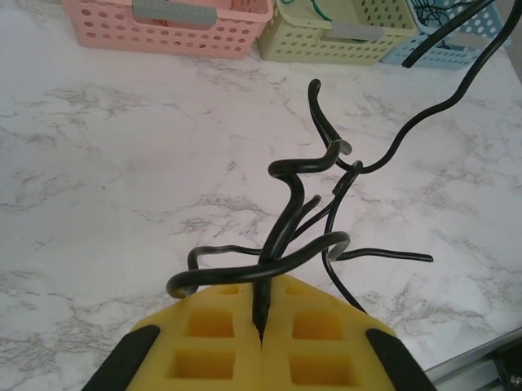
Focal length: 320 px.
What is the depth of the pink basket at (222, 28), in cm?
33.4
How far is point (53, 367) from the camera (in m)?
0.257
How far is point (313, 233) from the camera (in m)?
0.373
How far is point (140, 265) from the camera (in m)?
0.301
